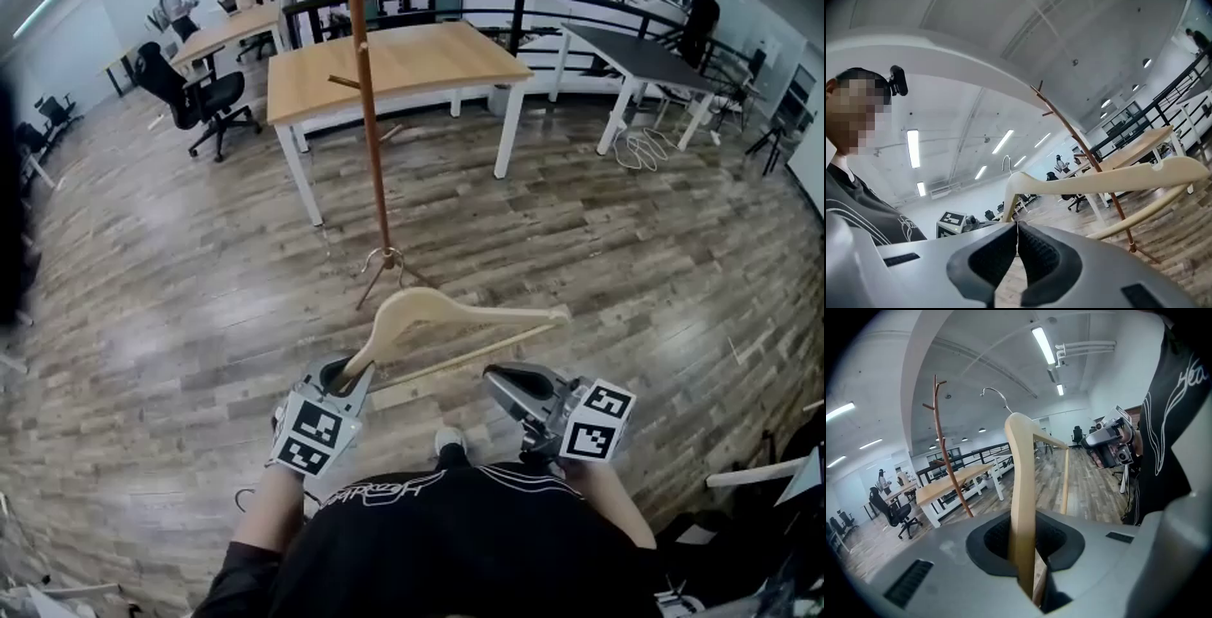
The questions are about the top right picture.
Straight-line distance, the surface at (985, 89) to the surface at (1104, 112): 664 cm.
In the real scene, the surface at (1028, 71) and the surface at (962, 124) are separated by 217 cm, point to point.
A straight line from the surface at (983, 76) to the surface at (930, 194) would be 530 cm long.
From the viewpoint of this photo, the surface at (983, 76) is 92 cm away.
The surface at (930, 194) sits 391 cm from the camera.
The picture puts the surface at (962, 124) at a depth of 274 cm.
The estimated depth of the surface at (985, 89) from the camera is 227 cm.
